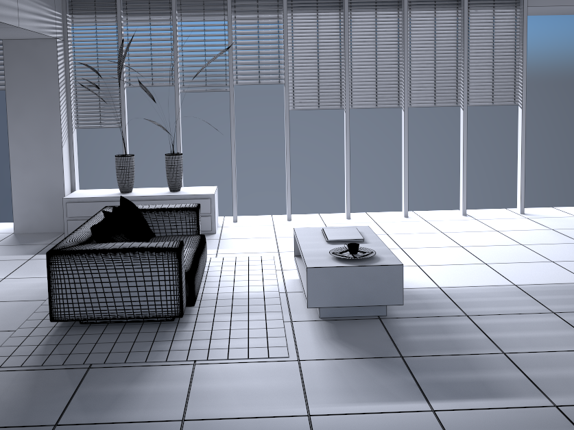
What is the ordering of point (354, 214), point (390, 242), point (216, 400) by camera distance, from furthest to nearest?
point (354, 214)
point (390, 242)
point (216, 400)

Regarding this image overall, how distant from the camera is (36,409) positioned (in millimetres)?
3110

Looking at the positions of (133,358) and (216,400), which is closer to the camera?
(216,400)

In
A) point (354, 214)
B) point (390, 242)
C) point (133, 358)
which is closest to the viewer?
point (133, 358)

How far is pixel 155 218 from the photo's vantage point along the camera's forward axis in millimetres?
5382

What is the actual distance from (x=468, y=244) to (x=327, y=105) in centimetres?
236

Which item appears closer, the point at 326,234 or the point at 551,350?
the point at 551,350

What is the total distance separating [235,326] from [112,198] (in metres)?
3.12

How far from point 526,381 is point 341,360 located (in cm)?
99

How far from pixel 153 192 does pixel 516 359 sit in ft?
14.6

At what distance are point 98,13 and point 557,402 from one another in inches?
242

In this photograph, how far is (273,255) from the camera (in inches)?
231

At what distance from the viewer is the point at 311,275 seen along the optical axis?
13.5 ft

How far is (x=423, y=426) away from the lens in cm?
294

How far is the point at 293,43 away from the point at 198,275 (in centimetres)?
366

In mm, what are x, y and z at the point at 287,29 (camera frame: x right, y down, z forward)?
(11, -2192, 6947)

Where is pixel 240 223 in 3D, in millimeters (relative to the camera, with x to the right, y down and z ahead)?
(-560, 98, 7294)

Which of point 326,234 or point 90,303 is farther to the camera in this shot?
point 326,234

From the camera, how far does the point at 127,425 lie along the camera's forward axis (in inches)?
117

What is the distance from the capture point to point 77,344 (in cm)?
387

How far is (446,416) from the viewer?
3.02m

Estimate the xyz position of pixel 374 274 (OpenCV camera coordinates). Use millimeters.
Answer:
(581, 395, 4132)

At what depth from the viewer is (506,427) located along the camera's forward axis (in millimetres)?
2926
